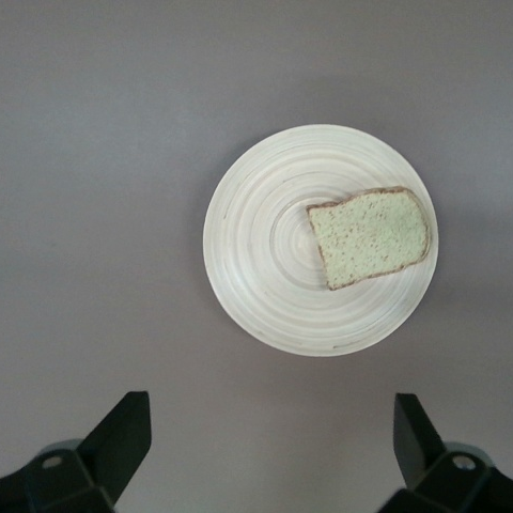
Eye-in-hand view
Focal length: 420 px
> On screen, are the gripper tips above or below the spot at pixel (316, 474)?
The gripper tips appear above the spot at pixel (316, 474) in the photo.
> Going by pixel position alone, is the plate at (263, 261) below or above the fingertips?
The plate at (263, 261) appears above the fingertips in the image.
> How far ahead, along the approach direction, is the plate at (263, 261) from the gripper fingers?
The plate at (263, 261) is 15.8 in ahead.
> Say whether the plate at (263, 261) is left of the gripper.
Yes.
